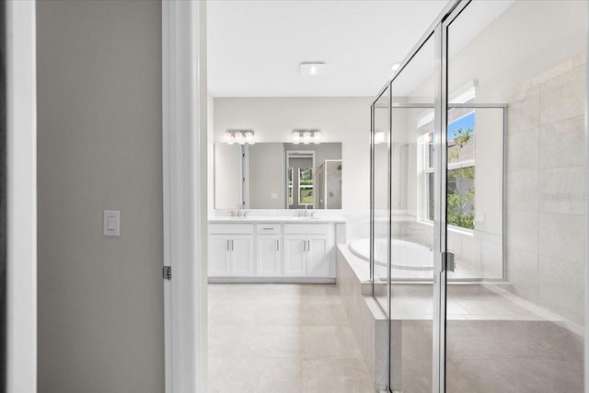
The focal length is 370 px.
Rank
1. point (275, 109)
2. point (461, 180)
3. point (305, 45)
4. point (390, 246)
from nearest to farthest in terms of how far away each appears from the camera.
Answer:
point (461, 180) < point (390, 246) < point (305, 45) < point (275, 109)

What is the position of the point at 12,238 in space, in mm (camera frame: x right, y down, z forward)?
(-190, 29, 247)

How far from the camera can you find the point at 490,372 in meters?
1.04

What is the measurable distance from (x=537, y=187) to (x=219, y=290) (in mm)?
3746

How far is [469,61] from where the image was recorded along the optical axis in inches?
46.1

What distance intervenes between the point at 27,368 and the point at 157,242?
1.15 metres

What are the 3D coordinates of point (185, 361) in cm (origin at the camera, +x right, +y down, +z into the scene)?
(-40, 61, 136)

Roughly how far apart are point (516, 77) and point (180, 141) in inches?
42.0

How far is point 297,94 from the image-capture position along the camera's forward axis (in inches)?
188

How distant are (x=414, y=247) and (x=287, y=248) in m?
2.77

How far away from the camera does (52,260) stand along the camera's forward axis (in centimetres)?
140

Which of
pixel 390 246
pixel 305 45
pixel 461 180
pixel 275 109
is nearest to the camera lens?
pixel 461 180

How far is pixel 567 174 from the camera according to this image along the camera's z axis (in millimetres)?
757

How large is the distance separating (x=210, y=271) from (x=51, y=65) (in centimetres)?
334

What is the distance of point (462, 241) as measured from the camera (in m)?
1.21

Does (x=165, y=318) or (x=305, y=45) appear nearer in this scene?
(x=165, y=318)

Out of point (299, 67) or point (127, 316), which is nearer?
point (127, 316)

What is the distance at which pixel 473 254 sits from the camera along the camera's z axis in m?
1.13

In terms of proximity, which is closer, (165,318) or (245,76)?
(165,318)

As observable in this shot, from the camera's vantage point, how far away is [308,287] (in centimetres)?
423

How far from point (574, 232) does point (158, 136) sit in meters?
1.28

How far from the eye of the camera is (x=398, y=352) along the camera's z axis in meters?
1.91

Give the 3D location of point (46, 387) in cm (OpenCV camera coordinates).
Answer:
(-96, 74, 141)
